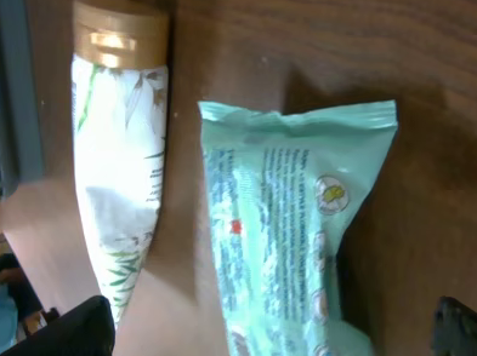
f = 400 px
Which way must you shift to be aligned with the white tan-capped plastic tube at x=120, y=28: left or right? left
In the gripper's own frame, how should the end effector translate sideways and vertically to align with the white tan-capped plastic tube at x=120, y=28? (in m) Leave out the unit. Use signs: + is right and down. -0.073, -0.056
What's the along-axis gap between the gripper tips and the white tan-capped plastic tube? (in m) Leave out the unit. 0.133
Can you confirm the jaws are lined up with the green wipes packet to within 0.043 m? Yep
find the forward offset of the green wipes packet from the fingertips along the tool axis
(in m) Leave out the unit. 0.048
